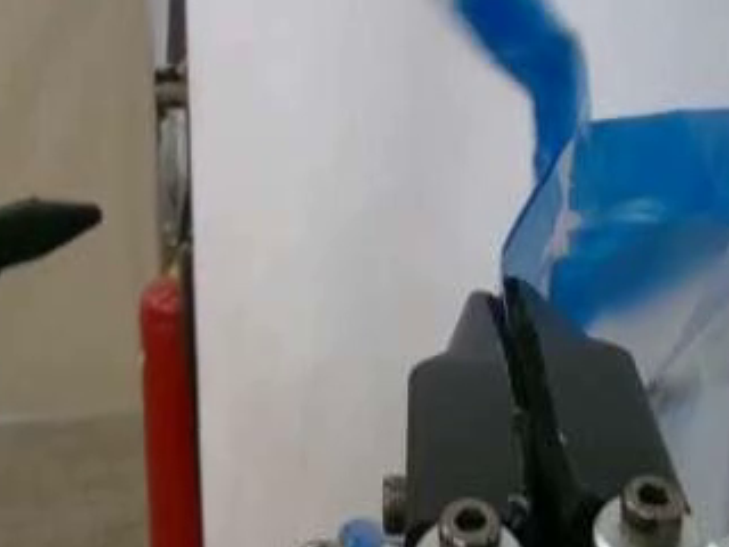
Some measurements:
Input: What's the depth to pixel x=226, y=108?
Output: 84cm
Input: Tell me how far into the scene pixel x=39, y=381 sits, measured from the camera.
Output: 199cm
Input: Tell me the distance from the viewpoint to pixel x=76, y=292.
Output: 200cm
